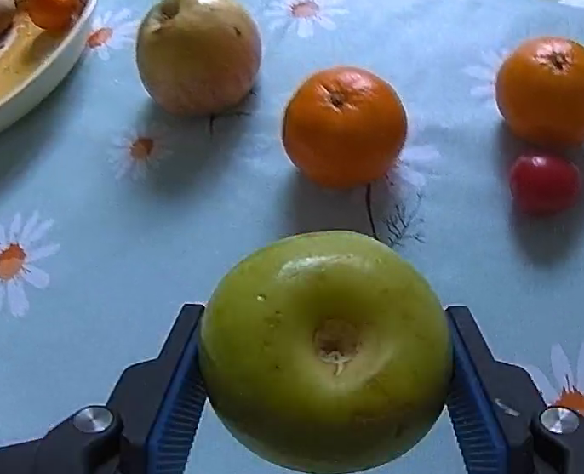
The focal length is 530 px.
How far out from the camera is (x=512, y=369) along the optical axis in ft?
0.295

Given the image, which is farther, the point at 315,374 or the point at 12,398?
the point at 12,398

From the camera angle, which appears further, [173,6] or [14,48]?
[14,48]

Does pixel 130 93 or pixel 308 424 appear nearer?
pixel 308 424

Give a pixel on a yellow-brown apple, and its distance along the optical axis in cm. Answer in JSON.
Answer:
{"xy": [199, 63], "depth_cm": 24.9}

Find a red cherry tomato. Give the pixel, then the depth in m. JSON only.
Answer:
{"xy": [544, 184], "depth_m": 0.212}

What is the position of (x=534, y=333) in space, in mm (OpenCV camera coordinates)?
(101, 42, 202)

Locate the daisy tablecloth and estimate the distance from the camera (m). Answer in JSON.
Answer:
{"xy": [48, 152], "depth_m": 0.296}

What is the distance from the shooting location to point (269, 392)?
89 millimetres

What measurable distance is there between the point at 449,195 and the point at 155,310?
0.148m

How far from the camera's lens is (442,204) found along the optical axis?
0.238 m

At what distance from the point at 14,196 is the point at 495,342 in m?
0.272

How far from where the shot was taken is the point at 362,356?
0.090 meters

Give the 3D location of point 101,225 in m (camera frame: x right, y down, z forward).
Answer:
(-0.100, -0.004, 0.263)

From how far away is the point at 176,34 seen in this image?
0.243m

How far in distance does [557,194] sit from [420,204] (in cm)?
6.4

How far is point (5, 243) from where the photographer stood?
0.268 metres

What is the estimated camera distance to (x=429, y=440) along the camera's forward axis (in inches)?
7.46

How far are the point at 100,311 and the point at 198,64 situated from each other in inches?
5.15

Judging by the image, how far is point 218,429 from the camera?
0.205 meters
